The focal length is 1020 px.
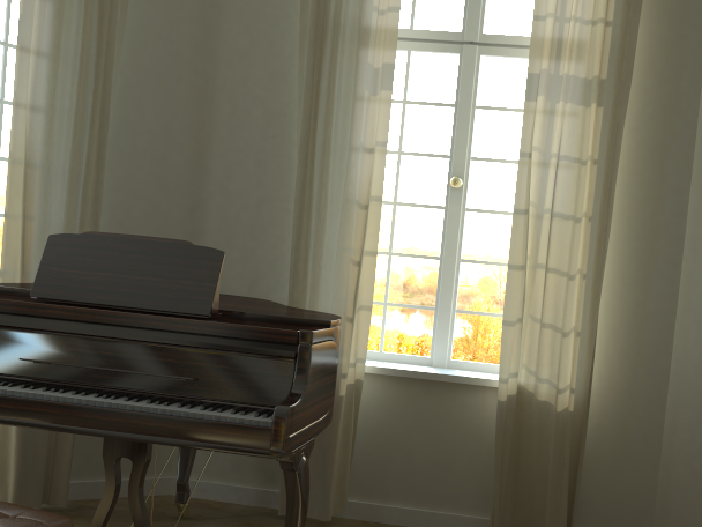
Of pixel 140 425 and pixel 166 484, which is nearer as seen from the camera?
pixel 140 425

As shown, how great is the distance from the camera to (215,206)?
5.81 metres

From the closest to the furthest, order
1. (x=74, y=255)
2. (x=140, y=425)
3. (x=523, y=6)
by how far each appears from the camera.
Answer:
(x=140, y=425)
(x=74, y=255)
(x=523, y=6)

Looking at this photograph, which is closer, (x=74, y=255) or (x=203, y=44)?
(x=74, y=255)

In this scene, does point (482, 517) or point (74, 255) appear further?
point (482, 517)

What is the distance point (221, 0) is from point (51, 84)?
1141 millimetres

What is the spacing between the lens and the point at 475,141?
583cm

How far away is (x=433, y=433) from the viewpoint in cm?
553

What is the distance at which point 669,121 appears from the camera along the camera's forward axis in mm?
5303

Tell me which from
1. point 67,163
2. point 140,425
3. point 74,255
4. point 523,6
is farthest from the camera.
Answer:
point 523,6

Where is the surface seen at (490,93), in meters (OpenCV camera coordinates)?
(0.79, -0.96, 5.82)

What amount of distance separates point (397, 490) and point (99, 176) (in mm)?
2288

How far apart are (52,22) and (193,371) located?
2.31 metres

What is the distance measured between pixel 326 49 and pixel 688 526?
3130 mm

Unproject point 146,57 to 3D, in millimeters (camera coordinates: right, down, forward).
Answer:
(-1095, -1101, 5642)

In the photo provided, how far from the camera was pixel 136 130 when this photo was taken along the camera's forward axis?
563cm

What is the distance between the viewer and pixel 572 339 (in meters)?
5.22

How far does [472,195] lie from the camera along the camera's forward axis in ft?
19.1

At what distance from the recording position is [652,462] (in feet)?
17.3

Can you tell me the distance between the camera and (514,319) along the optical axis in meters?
5.28

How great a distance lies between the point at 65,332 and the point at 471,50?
9.80 ft

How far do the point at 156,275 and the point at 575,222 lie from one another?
2.28 metres

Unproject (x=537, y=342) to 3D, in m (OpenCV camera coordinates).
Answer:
(0.98, 0.41, 5.30)
